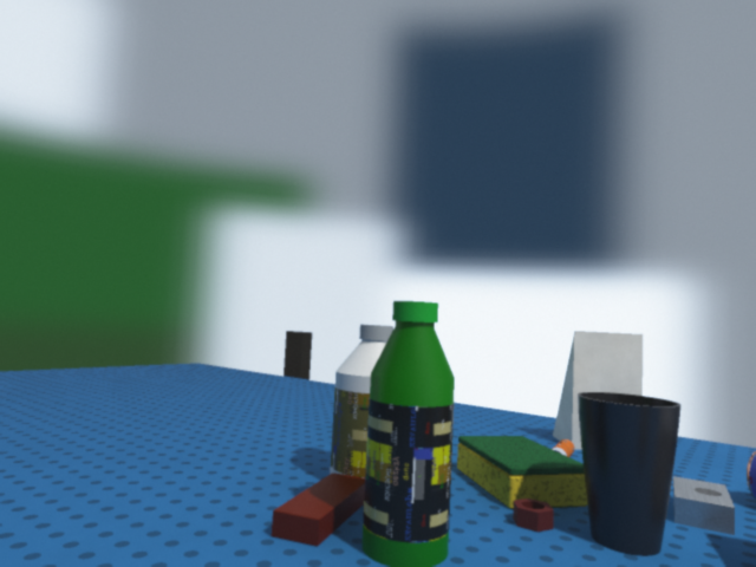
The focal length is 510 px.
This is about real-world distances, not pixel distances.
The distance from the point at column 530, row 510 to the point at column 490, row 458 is 2.9 inches.
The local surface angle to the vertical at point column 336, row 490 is 90 deg.
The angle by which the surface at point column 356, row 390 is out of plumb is 1 deg.
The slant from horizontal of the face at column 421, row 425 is 90 deg.
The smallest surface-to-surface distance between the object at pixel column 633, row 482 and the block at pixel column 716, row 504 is 1.8 inches.
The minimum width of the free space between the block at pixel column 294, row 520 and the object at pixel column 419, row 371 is 0.9 inches.
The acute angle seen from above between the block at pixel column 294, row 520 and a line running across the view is 71 deg.
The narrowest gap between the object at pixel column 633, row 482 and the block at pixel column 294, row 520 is 6.3 inches.
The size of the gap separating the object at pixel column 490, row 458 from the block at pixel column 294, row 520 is 4.2 inches.
